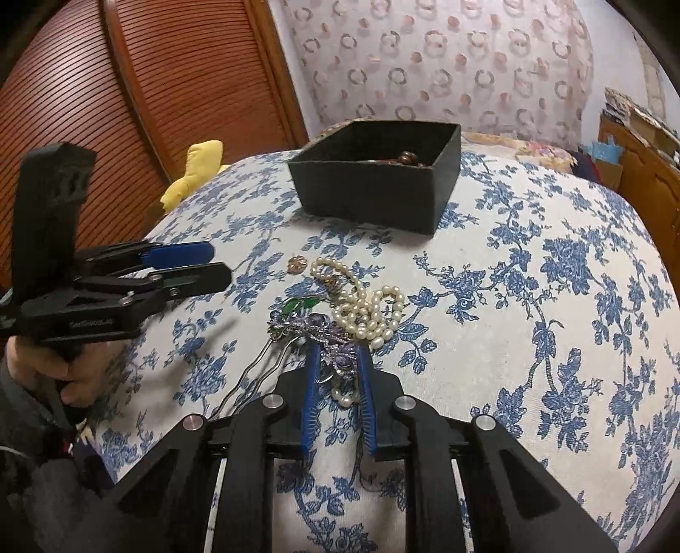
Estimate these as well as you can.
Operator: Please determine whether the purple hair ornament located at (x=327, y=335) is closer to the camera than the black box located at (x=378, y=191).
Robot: Yep
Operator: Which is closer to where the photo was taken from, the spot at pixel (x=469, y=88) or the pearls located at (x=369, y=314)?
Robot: The pearls located at (x=369, y=314)
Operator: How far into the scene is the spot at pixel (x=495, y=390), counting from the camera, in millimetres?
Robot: Around 107 mm
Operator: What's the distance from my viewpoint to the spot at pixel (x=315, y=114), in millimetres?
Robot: Around 1961 mm
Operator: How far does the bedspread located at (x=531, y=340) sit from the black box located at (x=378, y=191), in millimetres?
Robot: Around 145 mm
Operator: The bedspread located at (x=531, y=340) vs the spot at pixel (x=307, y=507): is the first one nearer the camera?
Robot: Nope
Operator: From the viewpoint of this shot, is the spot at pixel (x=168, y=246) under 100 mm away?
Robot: Nope
